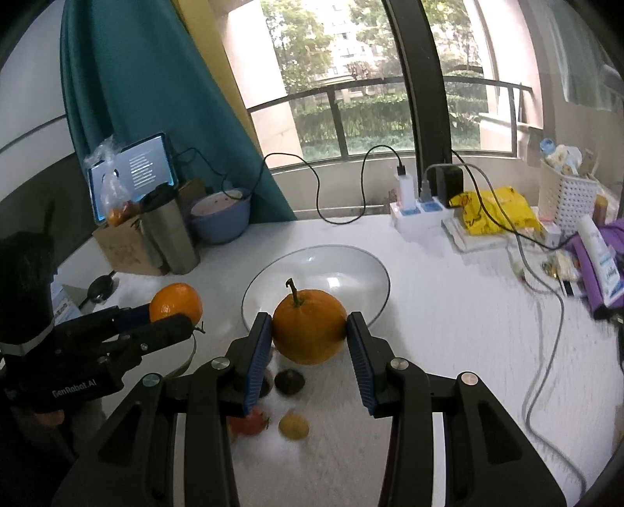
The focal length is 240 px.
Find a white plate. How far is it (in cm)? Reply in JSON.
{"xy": [345, 272], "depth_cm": 31.8}
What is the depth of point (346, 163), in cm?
177.0
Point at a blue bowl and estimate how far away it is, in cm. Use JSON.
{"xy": [219, 218], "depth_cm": 43.9}
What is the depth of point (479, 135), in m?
1.404
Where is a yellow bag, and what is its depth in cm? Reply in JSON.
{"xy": [477, 222], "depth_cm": 27.4}
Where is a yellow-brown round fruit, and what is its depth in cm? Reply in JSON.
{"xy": [308, 319], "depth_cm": 11.4}
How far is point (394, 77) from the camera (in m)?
1.307
